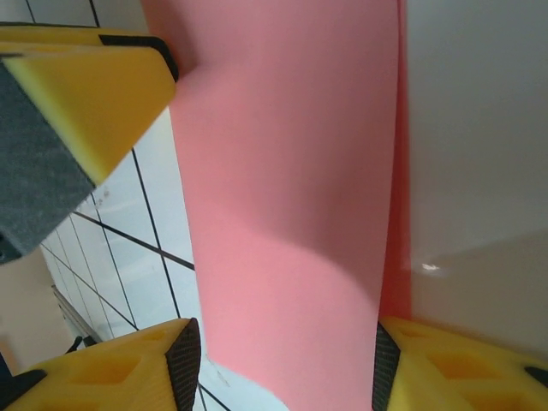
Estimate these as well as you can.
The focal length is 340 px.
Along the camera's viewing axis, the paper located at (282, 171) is 10 centimeters out.
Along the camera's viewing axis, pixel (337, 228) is 10 centimeters out.
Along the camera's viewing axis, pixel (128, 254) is 24 centimeters out.
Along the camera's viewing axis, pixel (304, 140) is 9 centimeters out.
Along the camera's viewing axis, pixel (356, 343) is 10 centimeters out.
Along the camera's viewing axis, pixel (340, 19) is 8 centimeters out.
